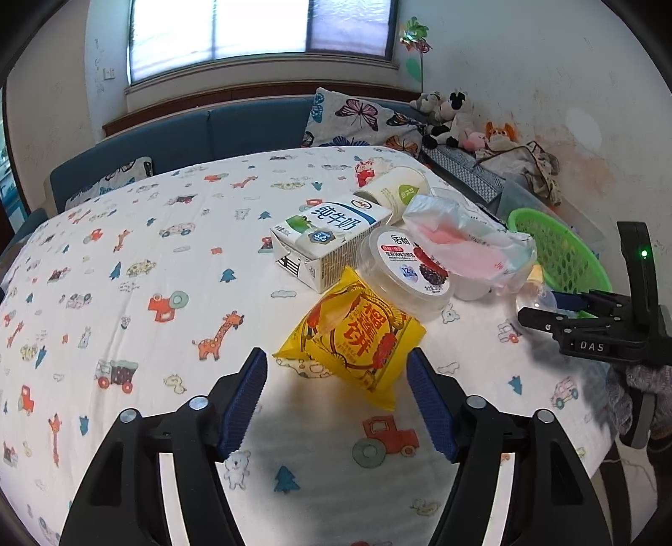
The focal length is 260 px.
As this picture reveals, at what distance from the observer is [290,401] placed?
0.157 metres

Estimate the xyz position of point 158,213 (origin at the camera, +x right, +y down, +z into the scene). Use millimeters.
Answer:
(-266, -93, 317)

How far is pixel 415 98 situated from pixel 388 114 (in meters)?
0.579

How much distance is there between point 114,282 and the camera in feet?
0.718

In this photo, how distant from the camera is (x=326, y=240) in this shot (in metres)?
0.210

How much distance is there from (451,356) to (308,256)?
14.1 centimetres

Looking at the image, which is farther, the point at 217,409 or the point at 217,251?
the point at 217,251

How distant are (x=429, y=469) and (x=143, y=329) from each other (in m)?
0.254

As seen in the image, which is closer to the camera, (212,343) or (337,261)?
(212,343)

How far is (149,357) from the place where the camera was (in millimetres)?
165

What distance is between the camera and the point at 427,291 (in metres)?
0.189

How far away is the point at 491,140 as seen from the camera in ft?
3.076

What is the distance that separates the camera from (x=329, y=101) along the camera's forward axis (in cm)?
101.1

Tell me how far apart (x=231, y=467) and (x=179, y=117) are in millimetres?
1356

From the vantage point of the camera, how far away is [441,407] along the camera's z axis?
7.3 centimetres

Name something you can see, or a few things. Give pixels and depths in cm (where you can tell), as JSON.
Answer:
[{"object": "blue sofa", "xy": [235, 130], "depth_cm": 101.7}, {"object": "white cup", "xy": [395, 189], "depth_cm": 27.3}, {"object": "yellow snack packet", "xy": [357, 341], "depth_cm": 14.9}, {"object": "clear plastic bag", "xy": [466, 248]}, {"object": "milk carton", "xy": [327, 240], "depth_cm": 21.1}, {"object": "round yogurt tub", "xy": [409, 273], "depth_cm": 19.6}]

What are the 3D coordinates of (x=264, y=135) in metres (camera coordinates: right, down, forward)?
(-0.331, -0.652, 1.068)

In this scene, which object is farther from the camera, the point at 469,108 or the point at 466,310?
the point at 469,108
